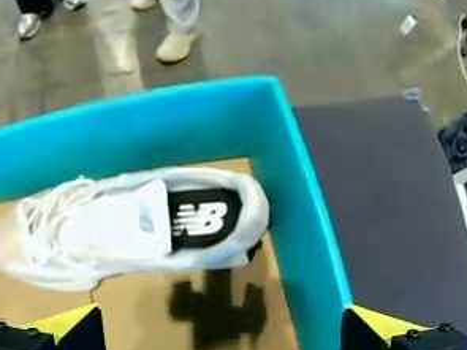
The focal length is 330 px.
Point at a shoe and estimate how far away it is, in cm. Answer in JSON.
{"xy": [84, 232], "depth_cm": 25.6}
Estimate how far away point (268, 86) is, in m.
0.276
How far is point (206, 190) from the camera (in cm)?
32.5
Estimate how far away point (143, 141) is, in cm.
31.1
